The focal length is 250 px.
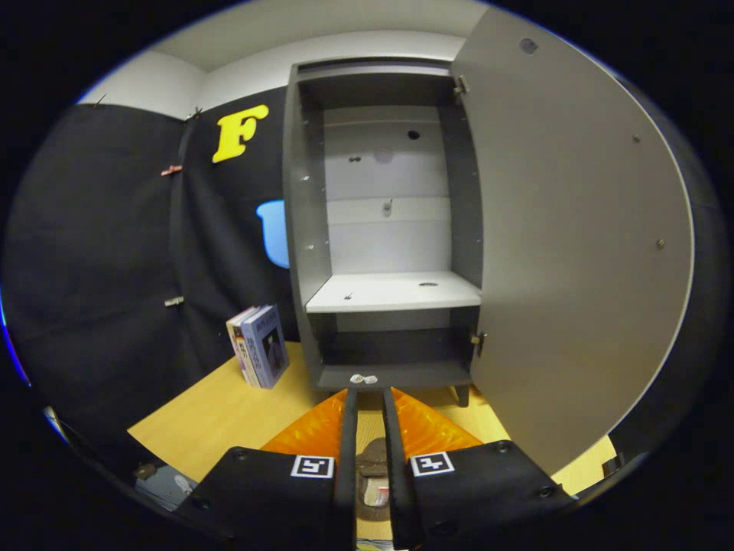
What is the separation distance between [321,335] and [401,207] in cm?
44.9

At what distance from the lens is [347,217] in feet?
2.286

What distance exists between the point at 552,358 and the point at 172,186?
1.254m

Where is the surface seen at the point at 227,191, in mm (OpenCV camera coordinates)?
(-502, -352, 760)

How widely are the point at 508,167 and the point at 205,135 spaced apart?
3.556ft

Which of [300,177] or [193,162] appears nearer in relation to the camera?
[300,177]

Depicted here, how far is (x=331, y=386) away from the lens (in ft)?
1.503

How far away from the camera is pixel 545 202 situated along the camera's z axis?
0.728ft

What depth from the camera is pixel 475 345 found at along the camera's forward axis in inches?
17.80

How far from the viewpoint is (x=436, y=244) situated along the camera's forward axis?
700 millimetres

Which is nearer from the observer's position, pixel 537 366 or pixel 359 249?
pixel 537 366

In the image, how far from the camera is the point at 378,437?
0.420m

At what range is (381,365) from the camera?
538 mm

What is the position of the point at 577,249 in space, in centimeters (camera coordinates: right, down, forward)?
(20.7, -3.3, 18.1)

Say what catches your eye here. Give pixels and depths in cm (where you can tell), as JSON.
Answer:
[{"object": "dark bottom shelf", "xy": [392, 375], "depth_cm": 49.2}, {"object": "grey shoe cabinet", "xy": [304, 229], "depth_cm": 46.3}, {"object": "brown shoe", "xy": [373, 458]}, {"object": "wooden floor", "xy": [209, 421], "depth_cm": 43.0}]

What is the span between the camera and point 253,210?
30.38 inches

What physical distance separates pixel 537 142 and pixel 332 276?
62.3 centimetres

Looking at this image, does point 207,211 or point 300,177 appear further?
point 207,211
